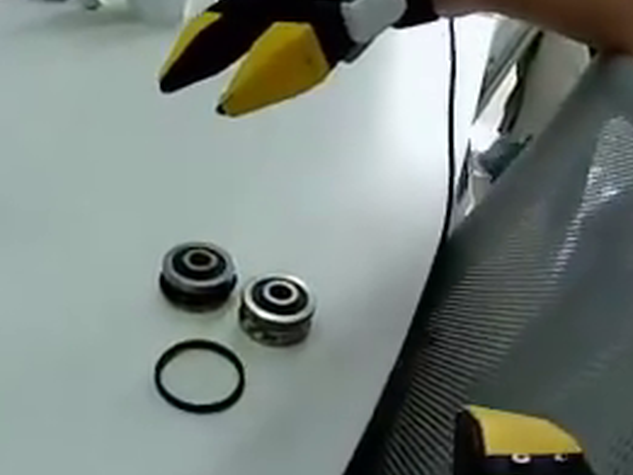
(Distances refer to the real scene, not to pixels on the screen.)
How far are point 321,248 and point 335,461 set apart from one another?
166mm

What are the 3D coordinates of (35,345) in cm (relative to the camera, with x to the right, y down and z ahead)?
(-14.1, 5.9, 23.1)

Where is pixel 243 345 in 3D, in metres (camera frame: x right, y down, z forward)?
(-0.037, 0.058, 0.267)

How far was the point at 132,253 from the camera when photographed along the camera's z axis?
1.021ft

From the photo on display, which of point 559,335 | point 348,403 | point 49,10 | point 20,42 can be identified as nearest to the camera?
point 559,335

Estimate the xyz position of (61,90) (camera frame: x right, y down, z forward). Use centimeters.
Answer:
(-29.2, -17.0, 52.4)

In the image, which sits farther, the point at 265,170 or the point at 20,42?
the point at 20,42

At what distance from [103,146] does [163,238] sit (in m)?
0.150

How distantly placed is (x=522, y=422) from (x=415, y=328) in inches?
9.09

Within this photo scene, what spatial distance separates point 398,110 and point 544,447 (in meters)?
0.576

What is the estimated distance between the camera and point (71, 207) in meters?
0.338

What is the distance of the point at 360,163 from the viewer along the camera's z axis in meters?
0.481

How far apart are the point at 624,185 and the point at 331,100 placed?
43.0 centimetres

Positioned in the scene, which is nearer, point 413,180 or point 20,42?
point 413,180

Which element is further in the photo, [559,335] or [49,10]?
[49,10]

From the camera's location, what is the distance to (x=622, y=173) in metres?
0.246

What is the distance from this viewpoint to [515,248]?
310 millimetres

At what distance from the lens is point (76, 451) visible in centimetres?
19.1

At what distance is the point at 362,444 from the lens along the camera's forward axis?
0.237 m

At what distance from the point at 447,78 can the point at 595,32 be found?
1.766ft

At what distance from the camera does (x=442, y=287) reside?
35.8cm

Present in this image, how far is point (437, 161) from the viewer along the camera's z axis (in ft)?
1.690

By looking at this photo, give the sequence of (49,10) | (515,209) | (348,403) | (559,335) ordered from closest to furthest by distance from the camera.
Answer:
(559,335), (348,403), (515,209), (49,10)
